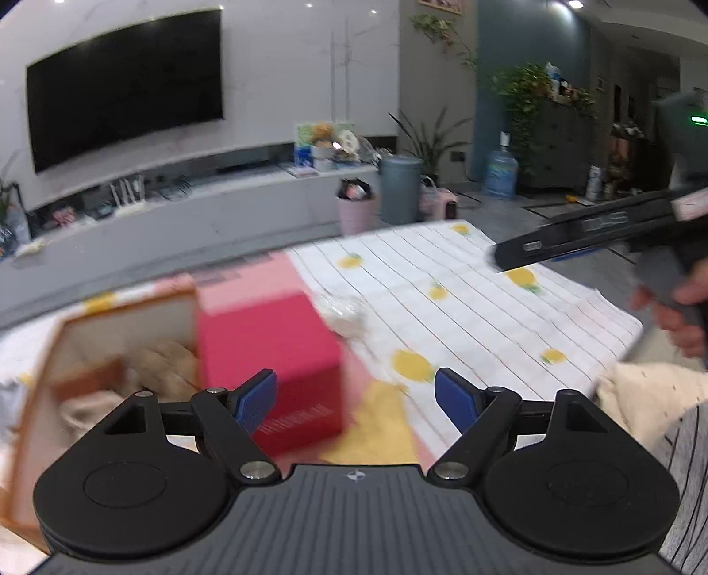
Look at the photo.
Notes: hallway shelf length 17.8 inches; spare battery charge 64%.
### Need the farther of the point at column 155, row 368 and the TV console at column 199, row 199 from the camera.
the TV console at column 199, row 199

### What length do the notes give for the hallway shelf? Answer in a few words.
17.8 inches

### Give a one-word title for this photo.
Robotics

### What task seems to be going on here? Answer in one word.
Packing

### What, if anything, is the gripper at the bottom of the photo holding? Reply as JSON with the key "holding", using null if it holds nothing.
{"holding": null}

